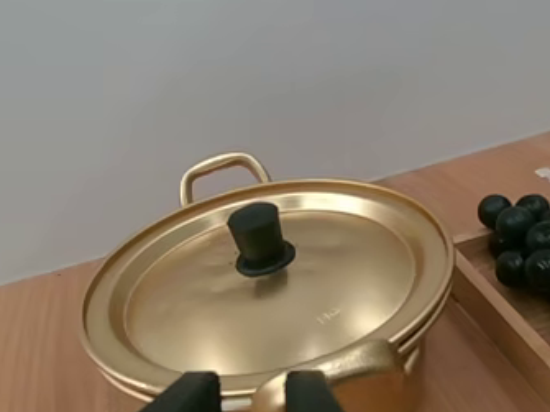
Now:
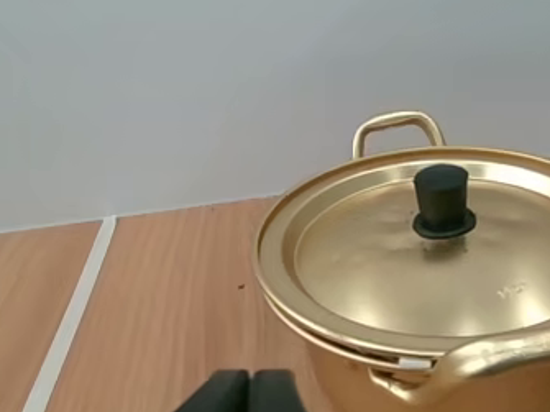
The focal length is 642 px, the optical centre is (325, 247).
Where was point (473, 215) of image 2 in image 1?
[292, 247]
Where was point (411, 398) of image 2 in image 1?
out of view
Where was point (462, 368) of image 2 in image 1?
[273, 401]
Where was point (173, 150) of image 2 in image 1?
[6, 220]
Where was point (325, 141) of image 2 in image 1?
[165, 191]
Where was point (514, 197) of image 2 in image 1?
[333, 223]
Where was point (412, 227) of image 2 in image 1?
[236, 268]
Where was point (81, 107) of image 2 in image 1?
out of view
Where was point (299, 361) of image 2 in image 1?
out of view
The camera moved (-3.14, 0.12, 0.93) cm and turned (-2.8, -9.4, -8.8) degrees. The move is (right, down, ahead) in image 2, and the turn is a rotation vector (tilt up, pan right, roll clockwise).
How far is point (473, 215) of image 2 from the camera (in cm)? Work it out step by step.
Same point in image 1: (292, 247)
Lens distortion: small
Corrected for the turn = (292, 247) rotated by (2.8, 9.4, 8.8) degrees = (400, 219)
Parallax in x = 400 - 473 = -73 px
Pixels from centre = 400 - 325 = 75 px
Depth = (focal length * move right - pixels from centre * move ahead) / parallax = (642 * (-3.14) - 75 * 0.93) / (-73) = (-2015.88 - 69.75) / (-73) = -2085.63 / (-73) = 28.6 cm
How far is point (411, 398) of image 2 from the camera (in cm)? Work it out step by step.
Same point in image 1: out of view, so can't triangulate
Estimated depth ≈ 22.5 cm
